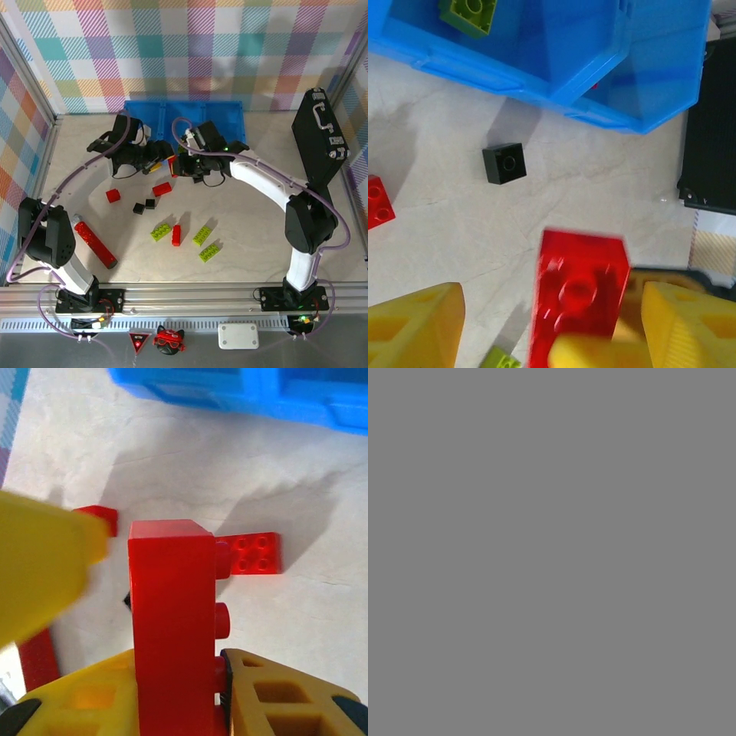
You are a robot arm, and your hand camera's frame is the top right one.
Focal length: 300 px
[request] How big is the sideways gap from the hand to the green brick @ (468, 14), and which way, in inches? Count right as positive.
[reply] -2
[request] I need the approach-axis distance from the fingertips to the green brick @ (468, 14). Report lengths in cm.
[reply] 18
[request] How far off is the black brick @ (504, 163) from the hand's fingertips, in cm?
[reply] 19
